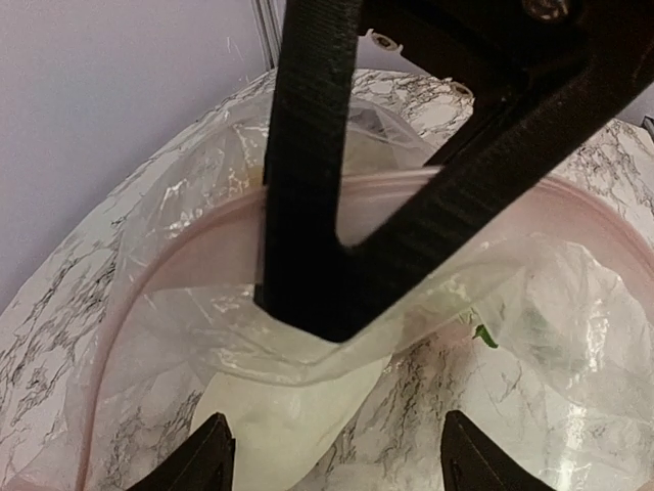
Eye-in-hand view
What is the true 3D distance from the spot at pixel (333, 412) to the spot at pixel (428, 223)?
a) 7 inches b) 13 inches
a) 7 inches
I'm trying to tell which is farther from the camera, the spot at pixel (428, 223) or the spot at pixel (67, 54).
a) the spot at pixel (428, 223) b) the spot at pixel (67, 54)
b) the spot at pixel (67, 54)
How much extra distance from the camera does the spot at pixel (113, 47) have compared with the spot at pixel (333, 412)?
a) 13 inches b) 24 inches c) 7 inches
c) 7 inches
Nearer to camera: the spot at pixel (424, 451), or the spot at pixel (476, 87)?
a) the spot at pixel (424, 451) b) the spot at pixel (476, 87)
b) the spot at pixel (476, 87)
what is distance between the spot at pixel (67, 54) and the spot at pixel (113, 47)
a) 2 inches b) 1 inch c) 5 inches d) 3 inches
d) 3 inches
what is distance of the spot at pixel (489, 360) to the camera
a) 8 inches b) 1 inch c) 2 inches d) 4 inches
a) 8 inches
